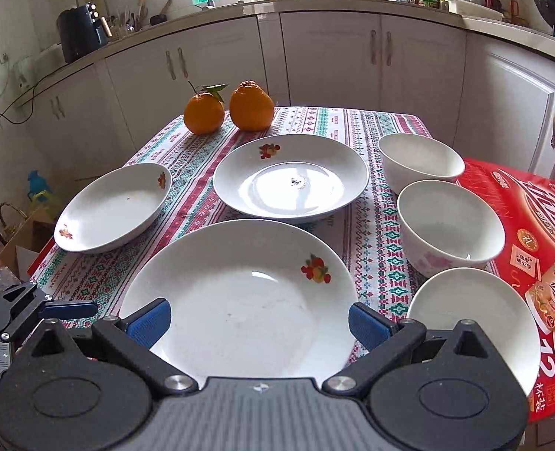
Measured from the camera, the closer of the spot at pixel [296, 317] and the spot at pixel [199, 246] is the spot at pixel [296, 317].
In camera coordinates, the spot at pixel [368, 335] has a depth of 0.106m.
Looking at the spot at pixel [55, 71] and the spot at pixel [201, 342], the one further back is the spot at pixel [55, 71].
Seen from the camera, the spot at pixel [269, 115] lies at a depth of 0.467m.
From the lens, the spot at pixel [419, 140] is about 0.327m away.
From the spot at pixel [269, 115] to the spot at pixel [199, 246] it is 0.313m.
